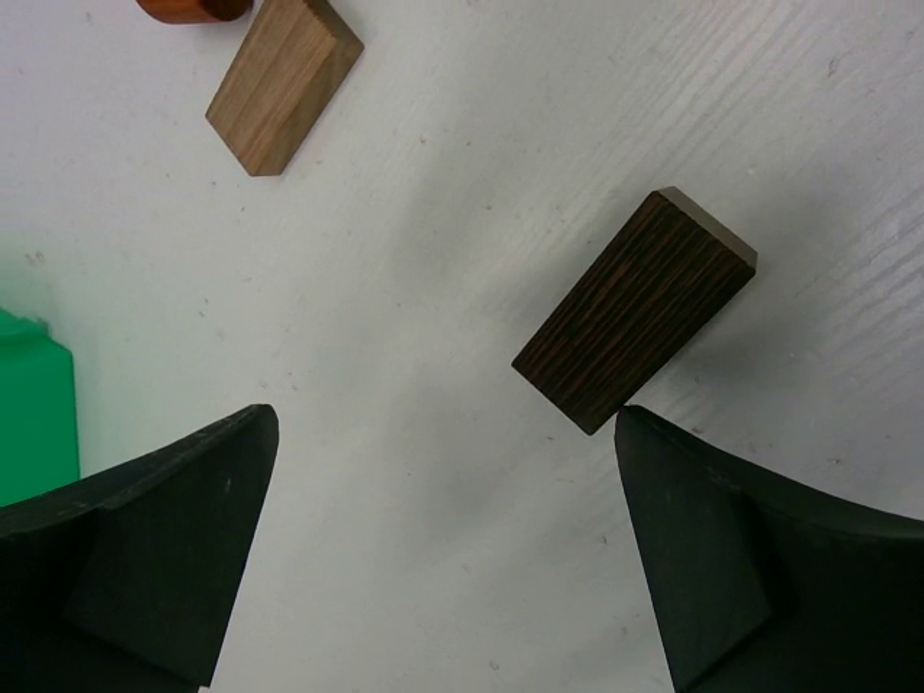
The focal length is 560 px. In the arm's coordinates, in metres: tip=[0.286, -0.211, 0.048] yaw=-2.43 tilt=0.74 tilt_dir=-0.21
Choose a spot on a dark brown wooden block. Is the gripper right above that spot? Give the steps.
Dark brown wooden block: pixel (674, 266)
Spot straight below the gripper: (519, 386)
Gap right in the picture ≈ 0.051 m
Gap up in the picture ≈ 0.048 m
Picture right, in the arm's axes = (cos(yaw), sin(yaw)) = (cos(-2.43), sin(-2.43)) = (-0.757, -0.653)
Picture up, in the arm's axes = (-sin(yaw), cos(yaw)) = (0.653, -0.757)
Move = gap right · picture right + gap up · picture up = 0.051 · (-0.757, -0.653) + 0.048 · (0.653, -0.757) = (-0.007, -0.070) m
New position = tip + move = (0.286, -0.211) + (-0.007, -0.070) = (0.279, -0.281) m
Distance to move = √((-0.007)² + (-0.070)²) = 0.070 m
Lined up (within 0.02 m)? 0.070 ≥ 0.02, so no
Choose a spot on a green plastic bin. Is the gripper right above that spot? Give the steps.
Green plastic bin: pixel (39, 462)
Spot straight below the gripper: (519, 386)
Gap right in the picture ≈ -0.285 m
Gap up in the picture ≈ -0.087 m
Picture right, in the arm's axes = (cos(yaw), sin(yaw)) = (cos(-2.43), sin(-2.43)) = (-0.757, -0.653)
Picture up, in the arm's axes = (-sin(yaw), cos(yaw)) = (0.653, -0.757)
Move = gap right · picture right + gap up · picture up = -0.285 · (-0.757, -0.653) + (-0.087) · (0.653, -0.757) = (0.159, 0.252) m
New position = tip + move = (0.286, -0.211) + (0.159, 0.252) = (0.445, 0.041) m
Distance to move = √(0.159² + 0.252²) = 0.298 m
Lined up (within 0.02 m)? 0.298 ≥ 0.02, so no
